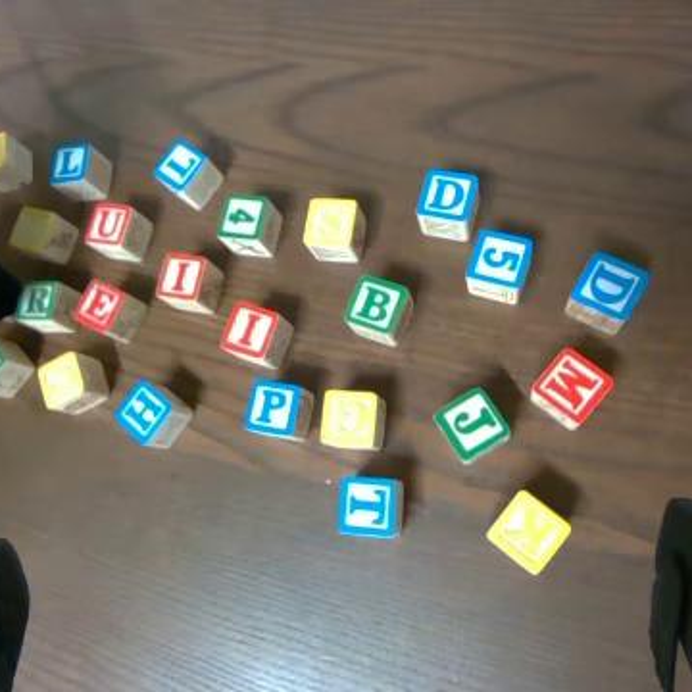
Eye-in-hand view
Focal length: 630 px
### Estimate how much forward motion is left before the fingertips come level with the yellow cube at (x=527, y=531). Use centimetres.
approximately 17.1 cm

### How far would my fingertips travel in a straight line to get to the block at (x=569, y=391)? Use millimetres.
approximately 258 mm

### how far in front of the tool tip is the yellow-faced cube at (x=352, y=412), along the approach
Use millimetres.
approximately 228 mm

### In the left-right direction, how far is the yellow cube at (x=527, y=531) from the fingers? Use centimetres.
right by 10.2 cm

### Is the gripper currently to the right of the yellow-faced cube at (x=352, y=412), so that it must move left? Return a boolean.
false

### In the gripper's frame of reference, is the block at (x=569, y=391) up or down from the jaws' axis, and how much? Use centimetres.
down by 8.3 cm

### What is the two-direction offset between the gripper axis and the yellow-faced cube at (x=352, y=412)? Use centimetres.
right by 1.7 cm, down by 10.8 cm

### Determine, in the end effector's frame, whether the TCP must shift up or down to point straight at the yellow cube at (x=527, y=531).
down

